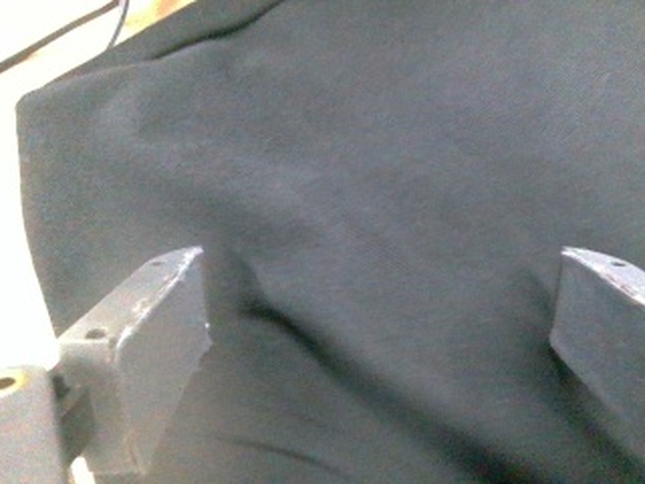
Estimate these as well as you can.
how far is it pixel x=619, y=331 to pixel x=385, y=366
(Unit: mm) Return JSON.

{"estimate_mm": 46}

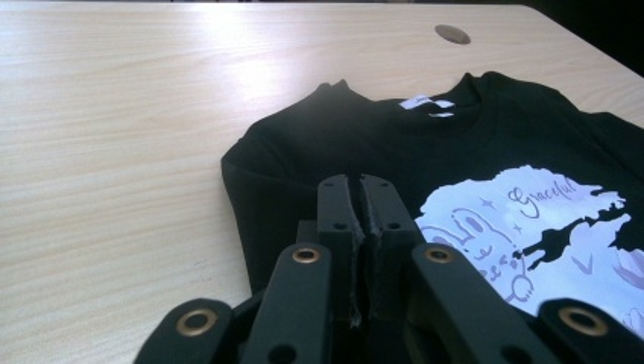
how far is it pixel x=615, y=290 to pixel x=239, y=65
(Unit: mm) Return JSON.

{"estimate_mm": 333}

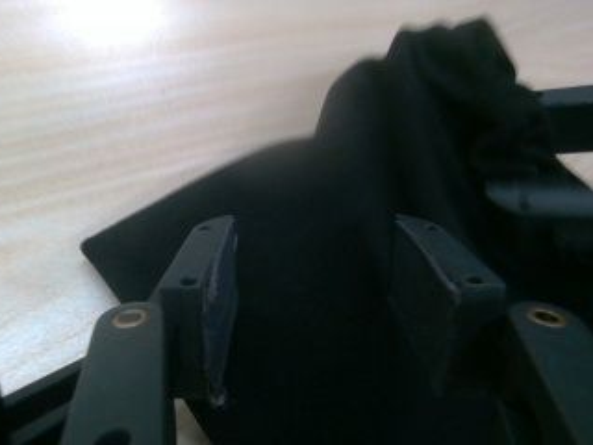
how far is it pixel x=334, y=368 to pixel x=504, y=351
(Unit: mm) Return JSON.

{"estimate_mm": 53}

